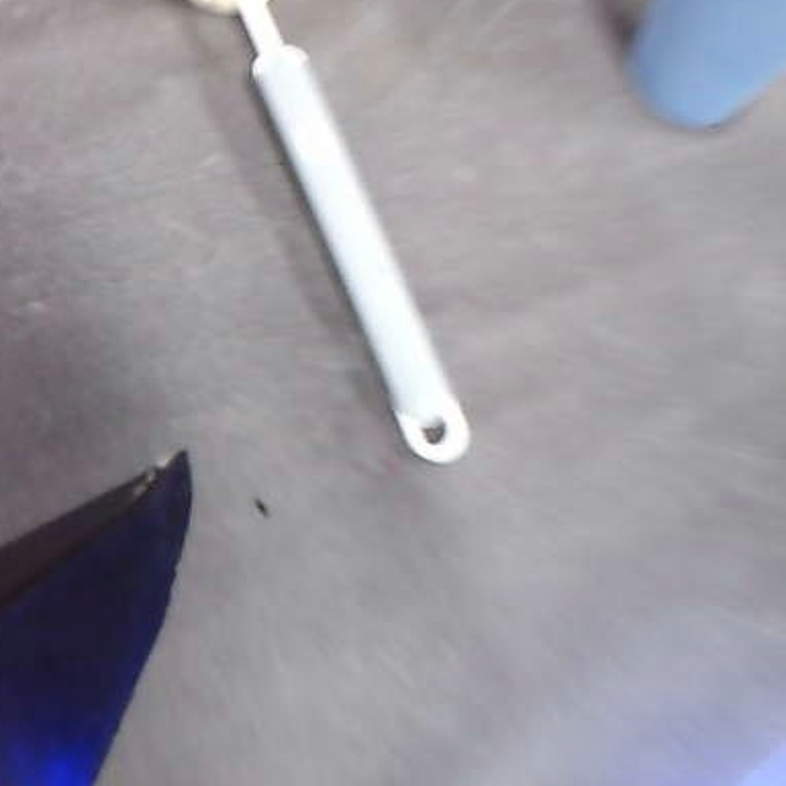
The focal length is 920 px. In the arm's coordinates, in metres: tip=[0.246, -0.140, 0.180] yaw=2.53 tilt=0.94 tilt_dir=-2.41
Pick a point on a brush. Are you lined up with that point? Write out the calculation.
Brush: pixel (339, 215)
Going straight down, the gripper lands at: (337, 681)
Error right in the picture ≈ -0.016 m
Error up in the picture ≈ 0.151 m
Picture right, in the arm's axes = (cos(yaw), sin(yaw)) = (cos(2.53), sin(2.53)) = (-0.819, 0.574)
Picture up, in the arm's axes = (-sin(yaw), cos(yaw)) = (-0.574, -0.819)
Move = error right * picture right + error up * picture up = -0.016 * (-0.819, 0.574) + 0.151 * (-0.574, -0.819) = (-0.074, -0.133) m
Target = tip + move = (0.246, -0.140) + (-0.074, -0.133) = (0.172, -0.273) m
Length of the move = sqrt((-0.074)^2 + (-0.133)^2) = 0.152 m
Lined up (within 0.02 m)? 0.152 >= 0.02, so no
